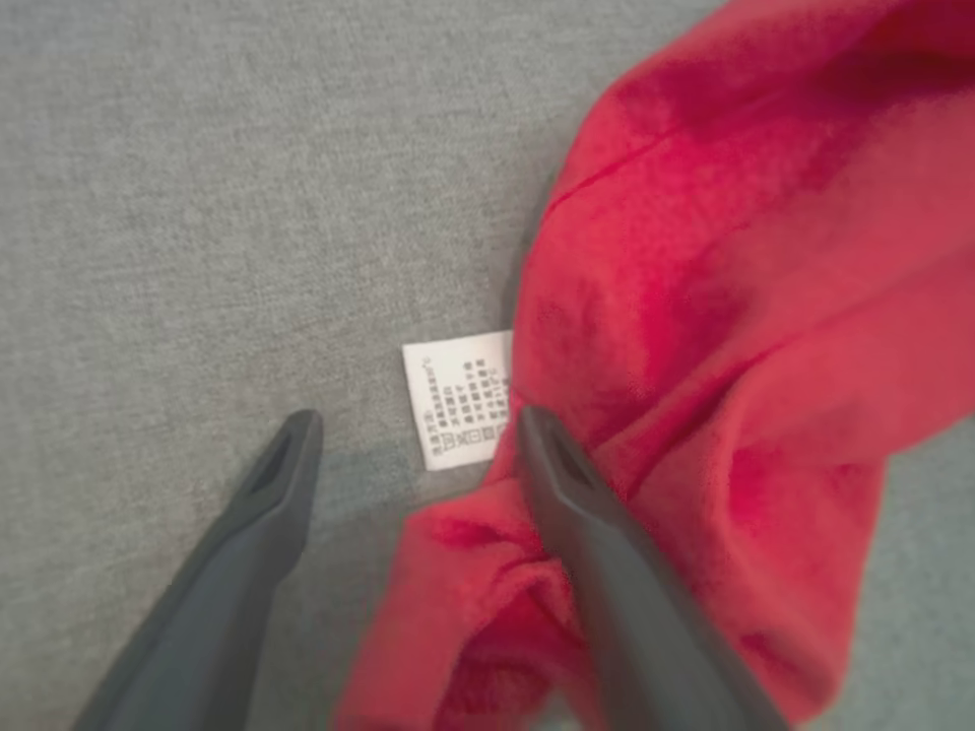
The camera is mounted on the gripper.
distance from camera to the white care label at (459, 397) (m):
0.102
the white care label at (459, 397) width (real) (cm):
2.1
